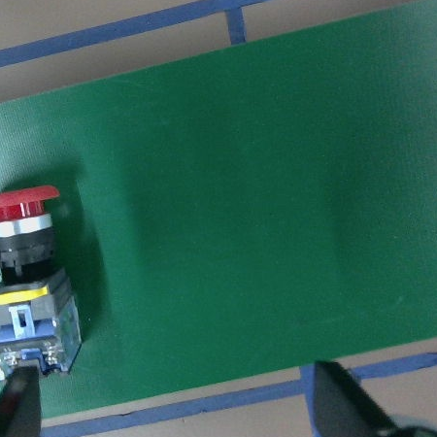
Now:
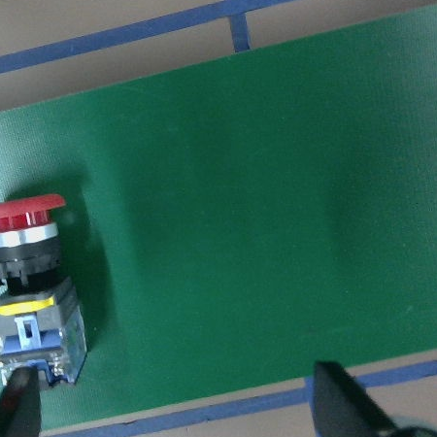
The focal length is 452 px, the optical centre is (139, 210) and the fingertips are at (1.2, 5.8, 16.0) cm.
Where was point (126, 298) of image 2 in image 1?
[120, 288]
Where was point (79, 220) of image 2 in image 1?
[73, 212]
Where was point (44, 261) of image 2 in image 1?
[38, 252]
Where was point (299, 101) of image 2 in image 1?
[294, 92]
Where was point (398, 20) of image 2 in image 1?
[393, 13]
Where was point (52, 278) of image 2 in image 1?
[46, 268]
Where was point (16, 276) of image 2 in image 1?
[10, 266]
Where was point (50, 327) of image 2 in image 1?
[43, 316]
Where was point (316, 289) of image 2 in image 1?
[308, 281]
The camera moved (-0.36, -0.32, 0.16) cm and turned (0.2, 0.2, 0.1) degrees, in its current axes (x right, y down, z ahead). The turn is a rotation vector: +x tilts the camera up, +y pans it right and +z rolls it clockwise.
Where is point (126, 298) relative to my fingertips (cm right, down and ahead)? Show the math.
Same point in image 1: (120, 288)
Lens distortion: small
With the camera's turn undone = (120, 288) rotated by (-0.2, -0.2, -0.1) degrees = (119, 290)
Shift in y = 290 - 298 = -8 px, too small to triangulate
Estimated depth ≈ 21.3 cm
Right of the camera = (x - centre x) × depth / focal length = (126 - 139) × 21.3 / 452 = -0.6 cm
Down from the camera = (y - centre y) × depth / focal length = (298 - 210) × 21.3 / 452 = 4.1 cm
Offset = (right, down, depth) - fingertips = (-0.6, 4.1, 21.3) - (1.2, 5.8, 16.0) = (-1.8, -1.7, 5.3) cm
Between the fingers? no
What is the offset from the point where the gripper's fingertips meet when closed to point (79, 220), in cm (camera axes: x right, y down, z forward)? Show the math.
Same point in image 1: (73, 212)
Lens distortion: small
With the camera's turn undone = (73, 212) rotated by (-0.2, -0.2, -0.1) degrees = (71, 214)
Shift in x = 71 - 79 = -8 px, too small to triangulate
Estimated depth ≈ 21.2 cm
Right of the camera = (x - centre x) × depth / focal length = (79 - 139) × 21.2 / 452 = -2.8 cm
Down from the camera = (y - centre y) × depth / focal length = (220 - 210) × 21.2 / 452 = 0.5 cm
Offset = (right, down, depth) - fingertips = (-2.8, 0.5, 21.2) - (1.2, 5.8, 16.0) = (-4.0, -5.3, 5.2) cm
Between the fingers? no
